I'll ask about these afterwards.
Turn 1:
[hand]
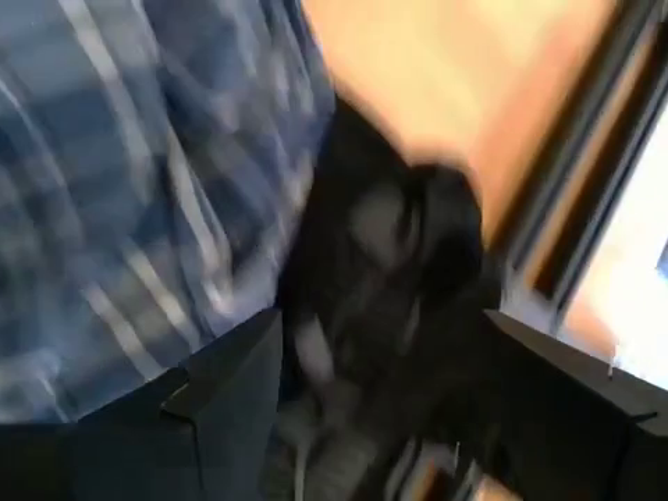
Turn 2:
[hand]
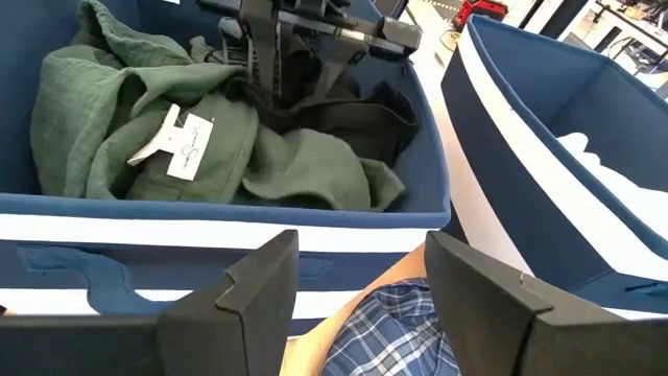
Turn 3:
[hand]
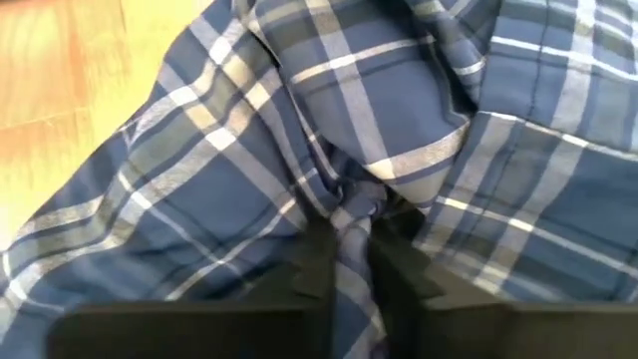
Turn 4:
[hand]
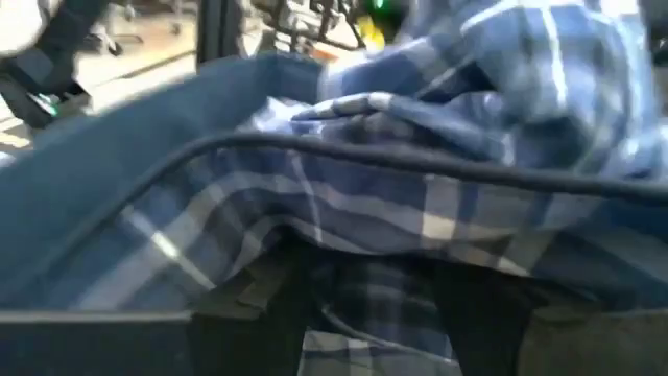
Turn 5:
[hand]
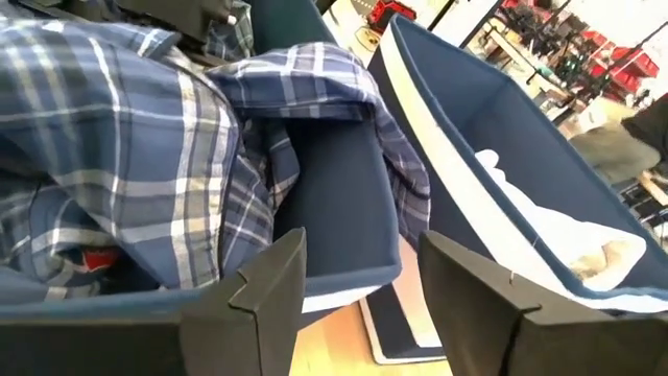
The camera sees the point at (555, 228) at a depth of 35.2 centimetres.
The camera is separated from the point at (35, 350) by 3.4 centimetres.
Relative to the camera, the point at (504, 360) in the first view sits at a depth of 9.2 centimetres.
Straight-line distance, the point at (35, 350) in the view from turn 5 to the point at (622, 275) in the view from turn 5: 43.7 centimetres.
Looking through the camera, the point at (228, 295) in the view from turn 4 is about 6.3 centimetres away.
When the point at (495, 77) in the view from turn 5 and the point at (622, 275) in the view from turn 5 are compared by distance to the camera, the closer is the point at (622, 275) in the view from turn 5.
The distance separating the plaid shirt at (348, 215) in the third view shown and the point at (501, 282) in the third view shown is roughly 4.5 centimetres.
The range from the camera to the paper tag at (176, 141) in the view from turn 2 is 21.7 centimetres.
